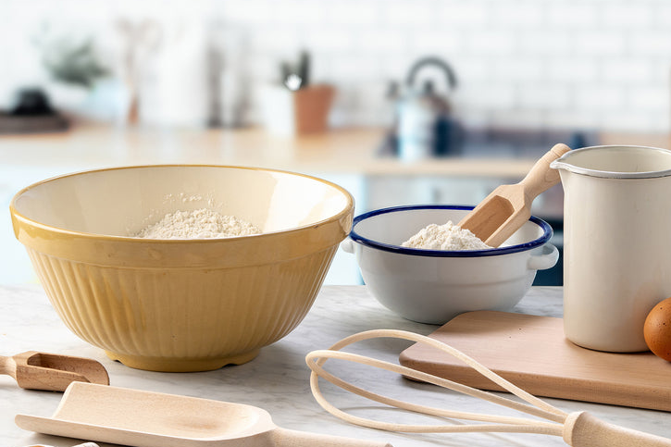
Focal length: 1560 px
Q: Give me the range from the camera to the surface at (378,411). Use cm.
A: about 105.9 cm
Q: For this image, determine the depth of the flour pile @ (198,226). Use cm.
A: about 118.0 cm
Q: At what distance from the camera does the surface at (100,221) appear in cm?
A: about 122.0 cm
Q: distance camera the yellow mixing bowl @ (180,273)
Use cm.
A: about 106.3 cm
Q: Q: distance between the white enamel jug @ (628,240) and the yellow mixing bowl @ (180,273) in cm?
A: about 31.4 cm
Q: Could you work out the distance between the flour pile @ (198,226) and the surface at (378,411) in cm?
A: about 22.4 cm
